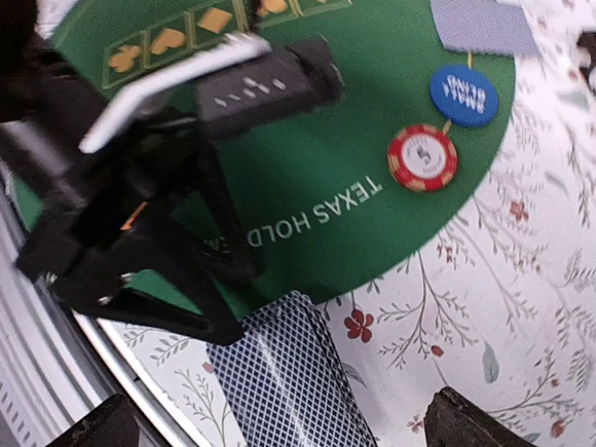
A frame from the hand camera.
Suppose the picture is drawn on a screen starting at its top row. Which shows up first, the blue button seen at (463, 95) or the blue-patterned playing card seen at (283, 381)? The blue button
Would a sideways shift to the camera's left take the gripper away from or toward the blue button seen at (463, 95)? Away from
